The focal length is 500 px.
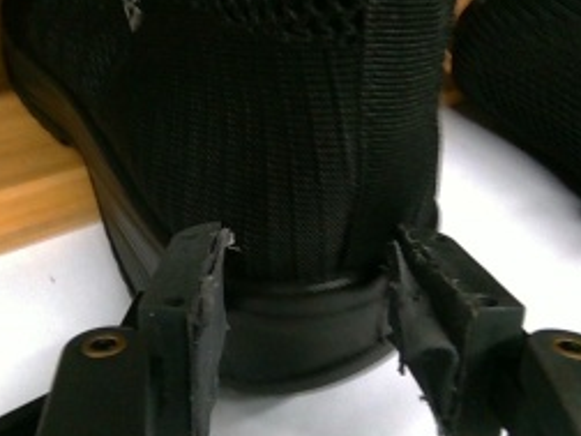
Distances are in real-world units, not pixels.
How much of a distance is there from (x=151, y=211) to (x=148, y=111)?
0.029 meters

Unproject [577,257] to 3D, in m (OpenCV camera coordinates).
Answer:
(0.114, 0.016, 0.202)

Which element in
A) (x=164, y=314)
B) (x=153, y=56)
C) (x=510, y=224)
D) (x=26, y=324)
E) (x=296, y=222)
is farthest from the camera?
(x=510, y=224)

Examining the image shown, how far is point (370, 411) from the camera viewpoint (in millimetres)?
148

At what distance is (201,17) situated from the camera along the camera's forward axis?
11.7 centimetres

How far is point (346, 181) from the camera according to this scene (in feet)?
0.314

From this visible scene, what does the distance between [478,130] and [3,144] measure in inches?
8.30

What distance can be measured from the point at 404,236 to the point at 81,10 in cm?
11.7

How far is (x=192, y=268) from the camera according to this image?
0.084 metres

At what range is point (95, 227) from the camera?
0.177 m

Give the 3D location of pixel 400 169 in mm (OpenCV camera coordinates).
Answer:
(21, -9, 99)

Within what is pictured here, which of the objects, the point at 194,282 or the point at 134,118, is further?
the point at 134,118

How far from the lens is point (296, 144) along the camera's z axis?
107 mm

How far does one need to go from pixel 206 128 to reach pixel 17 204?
0.101 m

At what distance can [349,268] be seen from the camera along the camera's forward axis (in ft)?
0.338

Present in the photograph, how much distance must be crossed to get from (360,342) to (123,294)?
8.3 centimetres

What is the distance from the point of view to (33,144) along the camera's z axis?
0.636 feet

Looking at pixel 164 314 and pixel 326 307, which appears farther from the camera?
pixel 326 307

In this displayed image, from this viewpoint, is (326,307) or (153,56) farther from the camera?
(153,56)

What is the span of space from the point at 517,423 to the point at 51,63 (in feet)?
0.532

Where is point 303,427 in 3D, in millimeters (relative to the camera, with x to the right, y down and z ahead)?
(4, 61, 142)

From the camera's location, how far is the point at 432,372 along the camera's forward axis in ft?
0.267

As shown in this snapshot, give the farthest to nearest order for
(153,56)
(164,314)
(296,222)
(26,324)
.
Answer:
(26,324)
(153,56)
(296,222)
(164,314)
